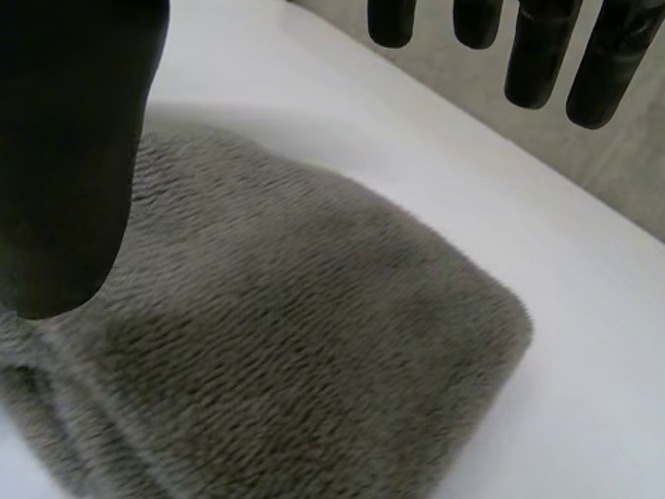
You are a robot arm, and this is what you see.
estimated depth of pixel [476, 443]: 24.8 cm
pixel [276, 48] z distance from camera: 64.4 cm
pixel [343, 81] or pixel [358, 155] farther away: Pixel [343, 81]
lens-to-pixel [492, 160] distance: 59.6 cm
pixel [637, 131] distance to camera: 58.3 cm
